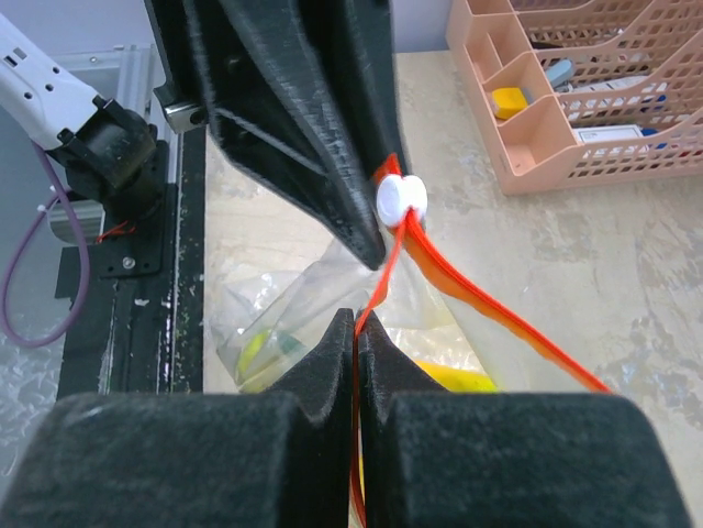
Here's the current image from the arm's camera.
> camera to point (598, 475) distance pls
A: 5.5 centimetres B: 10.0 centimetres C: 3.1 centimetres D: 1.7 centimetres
C
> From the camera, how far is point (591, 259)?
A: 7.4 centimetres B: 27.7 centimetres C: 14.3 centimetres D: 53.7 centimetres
D
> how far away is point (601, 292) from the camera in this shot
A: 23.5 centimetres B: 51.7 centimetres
B
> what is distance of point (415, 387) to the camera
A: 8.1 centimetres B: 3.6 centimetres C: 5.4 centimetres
A
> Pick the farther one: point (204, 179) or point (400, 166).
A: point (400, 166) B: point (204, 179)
B
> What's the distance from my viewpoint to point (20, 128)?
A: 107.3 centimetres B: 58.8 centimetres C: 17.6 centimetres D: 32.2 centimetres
B
